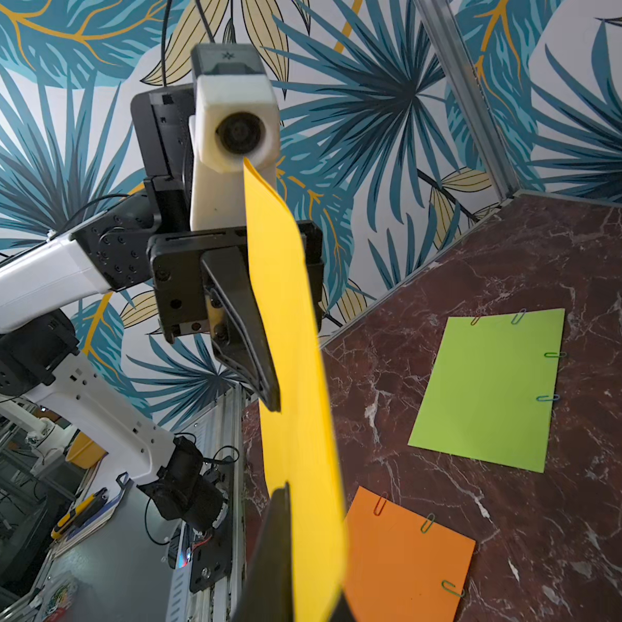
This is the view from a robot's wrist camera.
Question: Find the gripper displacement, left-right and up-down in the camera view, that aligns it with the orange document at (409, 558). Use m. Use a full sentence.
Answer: Move the gripper 0.123 m to the right and 0.289 m down.

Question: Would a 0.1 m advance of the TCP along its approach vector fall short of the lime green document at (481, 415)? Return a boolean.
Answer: True

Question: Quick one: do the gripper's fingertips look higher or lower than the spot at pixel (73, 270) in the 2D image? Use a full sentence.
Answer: The gripper's fingertips are lower in the 2D image.

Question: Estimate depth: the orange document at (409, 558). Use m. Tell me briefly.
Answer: Estimated at 0.359 m.

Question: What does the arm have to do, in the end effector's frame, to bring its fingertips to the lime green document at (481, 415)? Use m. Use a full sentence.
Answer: Go 0.229 m to the right, 0.208 m down and 0.259 m forward.

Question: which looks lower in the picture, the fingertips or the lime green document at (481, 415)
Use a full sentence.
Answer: The fingertips are lower in the picture.

